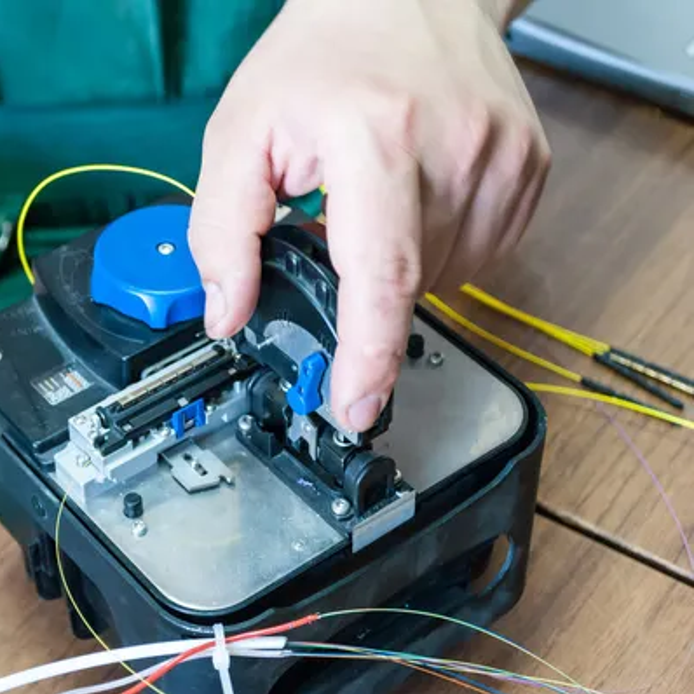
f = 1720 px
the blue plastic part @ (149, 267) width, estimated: 0.03 metres.
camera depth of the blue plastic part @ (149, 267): 0.48 metres.
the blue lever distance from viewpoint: 0.44 metres.
